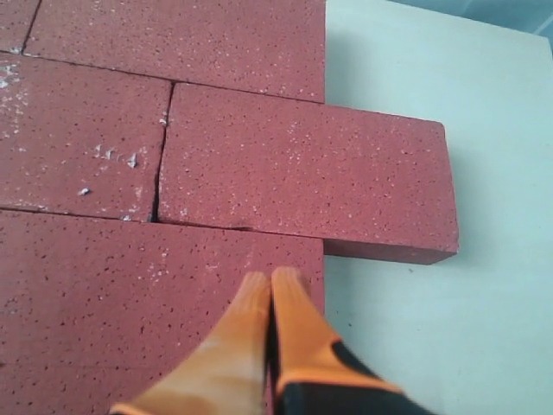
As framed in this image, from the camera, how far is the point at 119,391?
9.96 inches

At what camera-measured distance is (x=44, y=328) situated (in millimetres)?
258

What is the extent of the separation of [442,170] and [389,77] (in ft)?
0.451

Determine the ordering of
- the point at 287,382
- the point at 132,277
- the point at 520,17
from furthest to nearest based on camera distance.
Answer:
the point at 520,17, the point at 132,277, the point at 287,382

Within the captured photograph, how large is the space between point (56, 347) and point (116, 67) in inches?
8.00

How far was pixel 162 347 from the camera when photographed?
266 millimetres

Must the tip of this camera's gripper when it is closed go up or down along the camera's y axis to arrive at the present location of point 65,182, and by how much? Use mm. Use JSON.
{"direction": "up", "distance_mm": 37}

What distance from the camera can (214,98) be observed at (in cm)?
33.9

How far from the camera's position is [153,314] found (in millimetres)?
272

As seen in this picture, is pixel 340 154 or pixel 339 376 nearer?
pixel 339 376

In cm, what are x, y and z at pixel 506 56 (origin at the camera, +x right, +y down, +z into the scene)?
(26.2, -15.1, 48.7)

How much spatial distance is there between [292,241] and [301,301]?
21.2 centimetres

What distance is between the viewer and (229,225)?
0.995 ft

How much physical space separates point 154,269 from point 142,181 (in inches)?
2.52

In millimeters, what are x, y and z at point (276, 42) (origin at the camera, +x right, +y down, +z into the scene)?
(1, -128, 371)

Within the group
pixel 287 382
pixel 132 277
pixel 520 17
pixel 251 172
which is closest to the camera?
pixel 287 382

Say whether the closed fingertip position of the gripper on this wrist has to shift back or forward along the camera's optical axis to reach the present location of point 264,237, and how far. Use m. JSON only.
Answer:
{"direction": "forward", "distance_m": 0.185}

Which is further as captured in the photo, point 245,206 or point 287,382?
point 245,206

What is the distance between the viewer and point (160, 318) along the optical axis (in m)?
0.272

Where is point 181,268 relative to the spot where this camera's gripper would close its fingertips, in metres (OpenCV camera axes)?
(-0.063, 0.021, 0.165)

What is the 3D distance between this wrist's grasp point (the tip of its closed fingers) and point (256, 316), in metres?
0.032

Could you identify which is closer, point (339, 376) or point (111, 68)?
point (339, 376)

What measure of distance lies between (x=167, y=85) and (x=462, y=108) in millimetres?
303

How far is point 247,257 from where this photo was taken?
0.297m

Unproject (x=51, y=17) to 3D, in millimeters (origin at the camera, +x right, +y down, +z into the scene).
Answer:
(-175, -135, 337)

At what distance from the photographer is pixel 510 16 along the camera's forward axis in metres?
0.494

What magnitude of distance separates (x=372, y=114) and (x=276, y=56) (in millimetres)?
96
